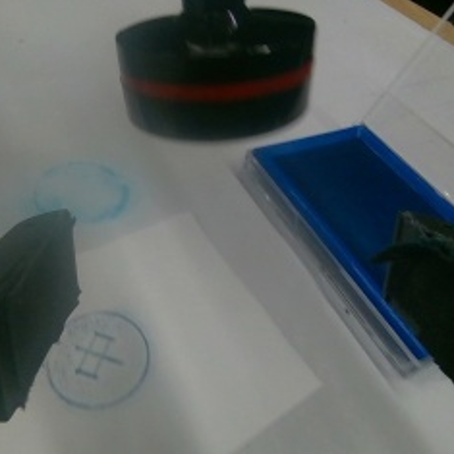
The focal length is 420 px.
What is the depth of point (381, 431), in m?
0.160
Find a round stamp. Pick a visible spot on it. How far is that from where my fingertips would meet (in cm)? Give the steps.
Where the fingertips would meet: pixel (231, 246), depth ≈ 11.2 cm
Round stamp: pixel (97, 362), depth ≈ 16.4 cm
Ahead = object depth − fingertip depth = 16.4 − 11.2 = 5.2 cm
Right of the fingertips ≈ -4.8 cm
Down from the fingertips ≈ 4.8 cm
Total distance = √(ahead² + right² + down²) = √(5.2² + (-4.8)² + 4.8²) = 8.6 cm
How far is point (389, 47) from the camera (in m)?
0.388
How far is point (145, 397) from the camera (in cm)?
15.8
